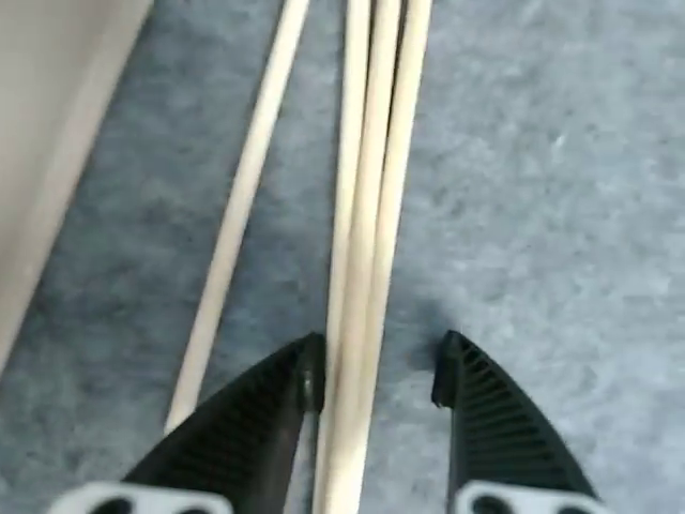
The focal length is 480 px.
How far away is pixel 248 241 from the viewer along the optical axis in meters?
0.119

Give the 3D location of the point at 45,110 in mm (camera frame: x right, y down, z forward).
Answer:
(-71, -34, 111)

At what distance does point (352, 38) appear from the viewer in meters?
0.117

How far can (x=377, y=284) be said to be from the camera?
11.8 cm

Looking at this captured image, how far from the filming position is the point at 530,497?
7.3 centimetres

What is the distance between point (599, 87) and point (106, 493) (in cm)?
13.2

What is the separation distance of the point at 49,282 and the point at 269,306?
5.4 cm

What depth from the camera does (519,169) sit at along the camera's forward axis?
4.70 inches

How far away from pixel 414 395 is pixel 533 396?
0.029 meters

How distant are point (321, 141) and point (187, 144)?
0.033m

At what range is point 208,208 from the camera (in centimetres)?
11.9

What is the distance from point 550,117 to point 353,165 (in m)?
0.050

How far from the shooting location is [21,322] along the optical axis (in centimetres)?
11.9

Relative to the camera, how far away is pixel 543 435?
0.087 metres

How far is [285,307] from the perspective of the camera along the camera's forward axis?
11.9cm

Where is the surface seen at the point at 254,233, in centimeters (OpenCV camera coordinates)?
(-2.5, -0.6, 11.9)

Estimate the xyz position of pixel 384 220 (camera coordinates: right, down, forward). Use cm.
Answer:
(0.7, -0.9, 11.7)

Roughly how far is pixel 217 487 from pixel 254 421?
0.62 inches
